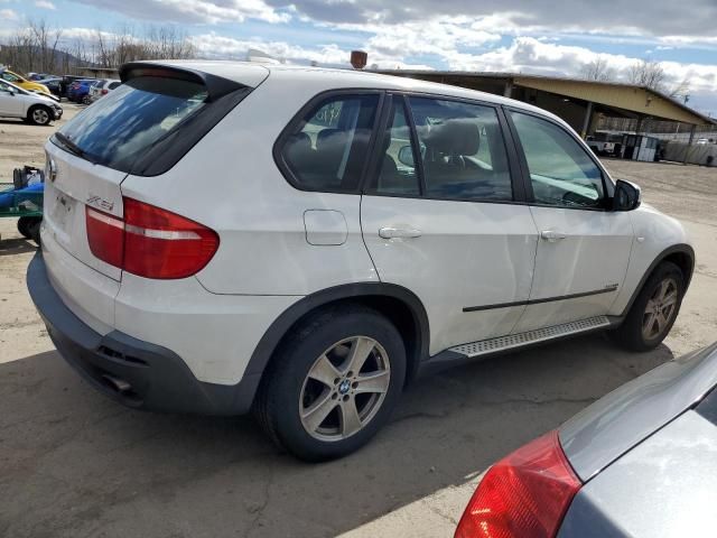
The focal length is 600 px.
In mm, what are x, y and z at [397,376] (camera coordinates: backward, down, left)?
(-3059, 548, -198)

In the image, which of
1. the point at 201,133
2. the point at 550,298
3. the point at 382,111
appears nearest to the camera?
the point at 201,133

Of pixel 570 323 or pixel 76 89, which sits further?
pixel 76 89

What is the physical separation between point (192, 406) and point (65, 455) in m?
0.84

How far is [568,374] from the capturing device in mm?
4344

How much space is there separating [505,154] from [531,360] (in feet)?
5.85

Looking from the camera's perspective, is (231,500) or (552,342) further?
(552,342)

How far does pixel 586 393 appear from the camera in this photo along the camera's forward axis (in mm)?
4066

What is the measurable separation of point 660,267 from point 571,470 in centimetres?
370

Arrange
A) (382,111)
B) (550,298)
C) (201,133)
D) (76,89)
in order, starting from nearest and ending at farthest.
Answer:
(201,133)
(382,111)
(550,298)
(76,89)

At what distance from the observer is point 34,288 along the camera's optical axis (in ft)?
9.91

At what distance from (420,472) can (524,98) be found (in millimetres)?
41776

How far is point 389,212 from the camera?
2785mm

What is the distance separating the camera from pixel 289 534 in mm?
2477

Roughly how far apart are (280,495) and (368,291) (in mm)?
1004

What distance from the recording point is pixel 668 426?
1.43 meters

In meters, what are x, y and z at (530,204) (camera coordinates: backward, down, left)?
(-3.46, -0.37, -1.00)

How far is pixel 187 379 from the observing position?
2439mm

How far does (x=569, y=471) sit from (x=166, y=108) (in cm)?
222

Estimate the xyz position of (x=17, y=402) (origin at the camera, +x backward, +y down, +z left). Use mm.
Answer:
(-3266, 733, 1867)

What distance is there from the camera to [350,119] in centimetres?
282

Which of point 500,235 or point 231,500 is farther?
point 500,235

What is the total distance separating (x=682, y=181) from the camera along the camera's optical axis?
25.7 m
